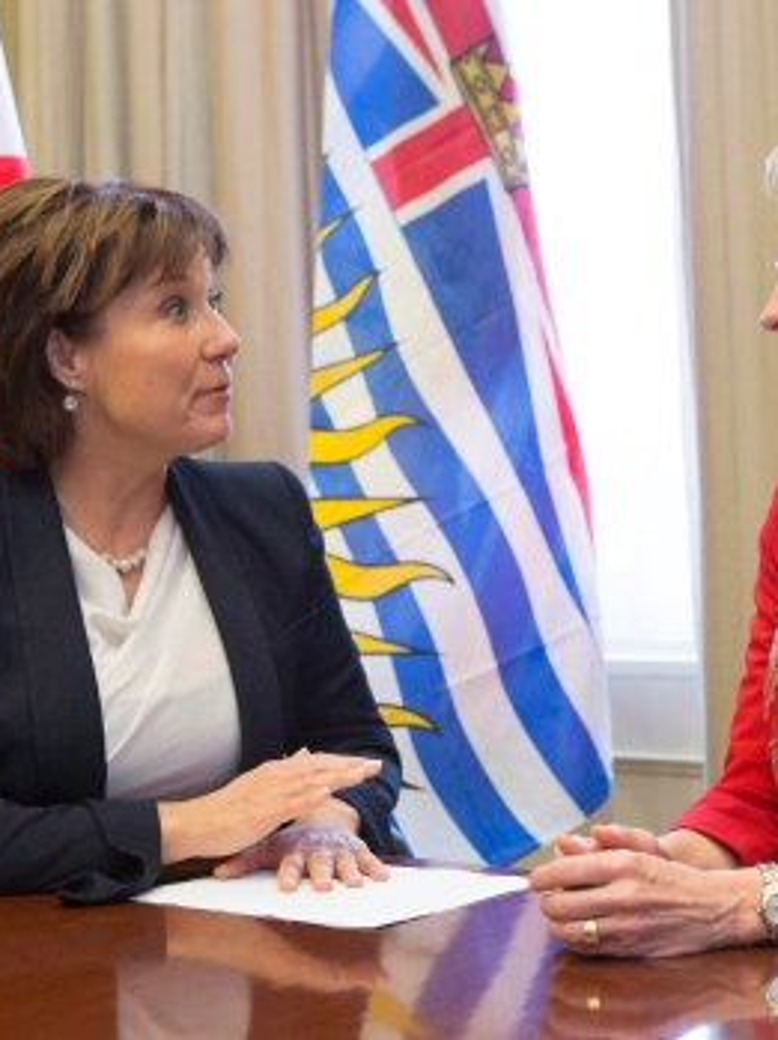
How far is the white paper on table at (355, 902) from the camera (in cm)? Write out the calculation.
Opposite edges: (136, 902), (527, 882)
Real size ≈ 35.7 cm
Size in pixels = √((527 − 136)² + (902 − 882)²) = 392 px
Focal length ≈ 1920 px
Depth = focal length × real size ÷ size in pixels = 1920 × 35.7 ÷ 392 = 174.9 cm
